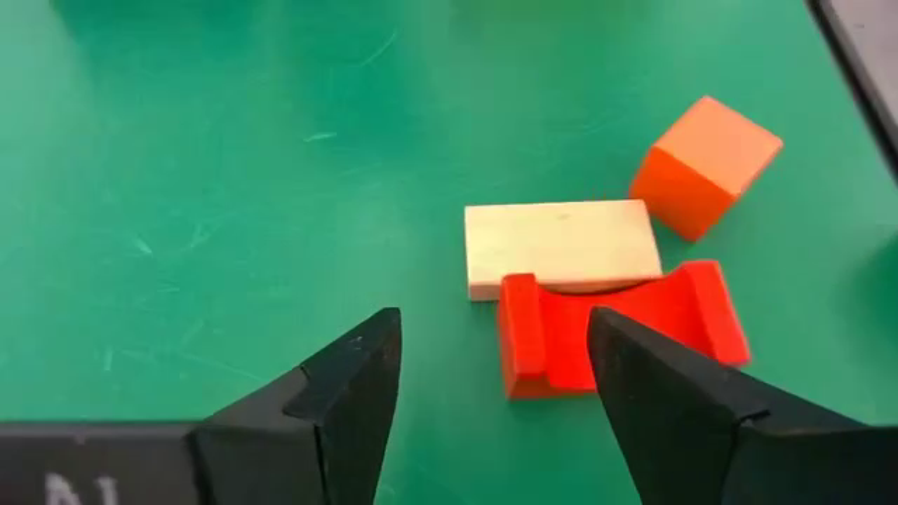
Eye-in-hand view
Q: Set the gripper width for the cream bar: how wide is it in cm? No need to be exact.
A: 3 cm.
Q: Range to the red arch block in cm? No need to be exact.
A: 13 cm.
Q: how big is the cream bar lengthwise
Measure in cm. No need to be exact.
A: 6 cm.
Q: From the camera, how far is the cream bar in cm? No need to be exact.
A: 14 cm.
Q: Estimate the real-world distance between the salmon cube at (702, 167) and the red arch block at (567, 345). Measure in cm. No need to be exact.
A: 7 cm.
